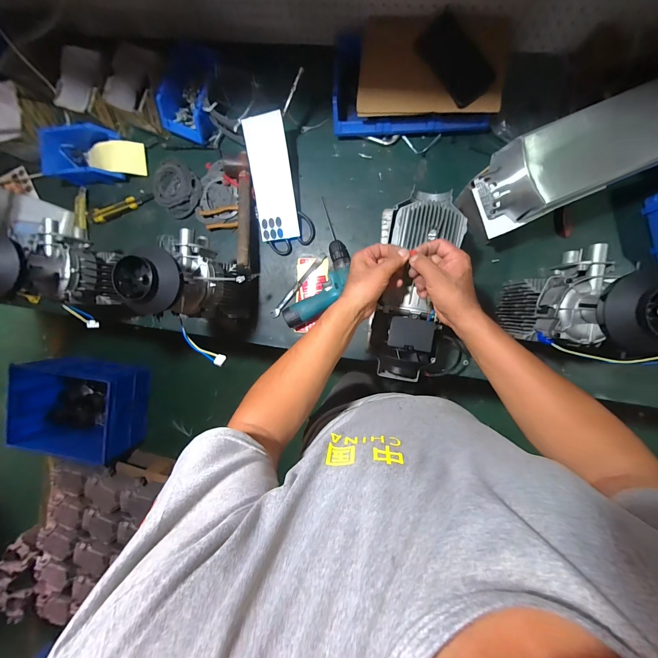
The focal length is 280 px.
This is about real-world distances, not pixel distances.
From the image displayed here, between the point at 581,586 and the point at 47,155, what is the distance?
1178 mm

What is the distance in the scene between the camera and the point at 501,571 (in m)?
0.157

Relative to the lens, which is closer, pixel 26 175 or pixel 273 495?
pixel 273 495

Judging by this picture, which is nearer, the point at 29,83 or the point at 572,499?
the point at 572,499

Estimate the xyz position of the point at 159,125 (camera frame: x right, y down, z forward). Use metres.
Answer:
(-0.423, -0.509, 0.711)

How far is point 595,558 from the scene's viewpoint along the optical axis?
0.167 m

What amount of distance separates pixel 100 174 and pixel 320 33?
63.8 cm

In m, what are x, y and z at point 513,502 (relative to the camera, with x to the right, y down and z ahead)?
(0.132, 0.124, 0.203)

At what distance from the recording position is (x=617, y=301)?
0.368 m

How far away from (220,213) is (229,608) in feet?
2.587

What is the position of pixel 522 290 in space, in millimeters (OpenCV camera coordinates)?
(381, -77, 559)

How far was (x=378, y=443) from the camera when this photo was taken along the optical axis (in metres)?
0.265

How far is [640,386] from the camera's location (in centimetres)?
65.8

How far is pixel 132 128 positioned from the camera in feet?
2.496

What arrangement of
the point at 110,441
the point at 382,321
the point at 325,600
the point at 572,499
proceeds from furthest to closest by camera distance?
1. the point at 110,441
2. the point at 382,321
3. the point at 572,499
4. the point at 325,600

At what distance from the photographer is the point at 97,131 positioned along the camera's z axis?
723 millimetres

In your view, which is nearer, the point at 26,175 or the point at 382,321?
the point at 382,321

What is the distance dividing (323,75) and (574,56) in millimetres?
542

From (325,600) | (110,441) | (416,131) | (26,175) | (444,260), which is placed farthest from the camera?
(110,441)

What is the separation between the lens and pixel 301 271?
731 millimetres

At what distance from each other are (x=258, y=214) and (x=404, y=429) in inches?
24.37

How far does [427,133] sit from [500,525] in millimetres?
772

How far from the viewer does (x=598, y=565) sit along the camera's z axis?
0.535ft
